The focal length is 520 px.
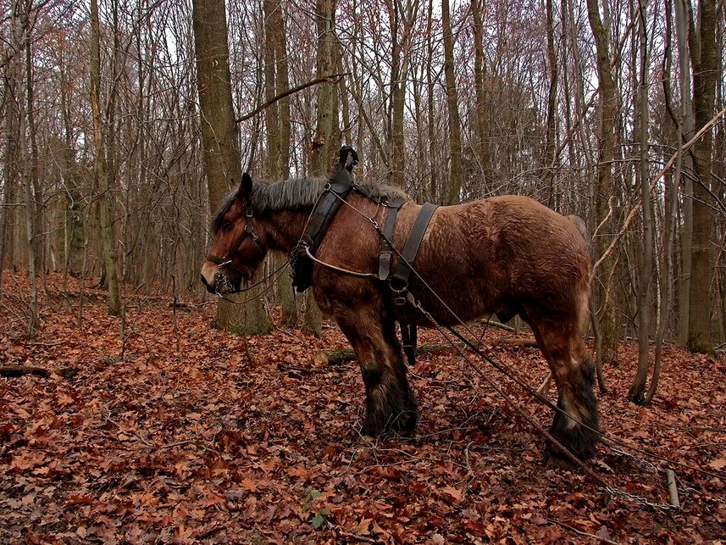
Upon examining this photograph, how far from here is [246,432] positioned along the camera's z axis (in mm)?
4684

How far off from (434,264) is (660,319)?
3191mm

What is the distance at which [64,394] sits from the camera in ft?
17.5

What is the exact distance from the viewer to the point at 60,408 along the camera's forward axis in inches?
196

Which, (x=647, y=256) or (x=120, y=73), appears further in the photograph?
(x=120, y=73)

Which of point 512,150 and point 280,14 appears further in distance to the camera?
point 512,150

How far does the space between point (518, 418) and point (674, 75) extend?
1485cm

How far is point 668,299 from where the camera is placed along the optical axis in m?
5.81

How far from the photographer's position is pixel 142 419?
4.93 meters

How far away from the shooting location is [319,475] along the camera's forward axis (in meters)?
3.85

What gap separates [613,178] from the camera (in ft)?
24.9

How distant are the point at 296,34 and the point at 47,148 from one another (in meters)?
9.40

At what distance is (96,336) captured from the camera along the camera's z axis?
358 inches

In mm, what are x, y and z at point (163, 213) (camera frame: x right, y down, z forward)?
(-7625, -2261, 19518)

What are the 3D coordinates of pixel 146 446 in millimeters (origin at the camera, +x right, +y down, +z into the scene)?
(-1784, 1433, 4222)

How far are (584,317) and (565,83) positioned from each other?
1108 centimetres

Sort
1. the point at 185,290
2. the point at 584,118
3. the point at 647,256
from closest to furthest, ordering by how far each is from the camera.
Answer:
the point at 647,256, the point at 584,118, the point at 185,290

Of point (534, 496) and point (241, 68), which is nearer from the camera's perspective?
point (534, 496)

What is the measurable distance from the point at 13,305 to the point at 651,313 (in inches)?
878

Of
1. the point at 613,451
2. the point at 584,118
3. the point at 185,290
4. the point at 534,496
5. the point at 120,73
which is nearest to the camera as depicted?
the point at 534,496

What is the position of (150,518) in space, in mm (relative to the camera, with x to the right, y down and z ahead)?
(-1306, 1508, 3141)

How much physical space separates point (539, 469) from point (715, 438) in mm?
2191

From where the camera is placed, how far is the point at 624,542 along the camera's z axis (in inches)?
119
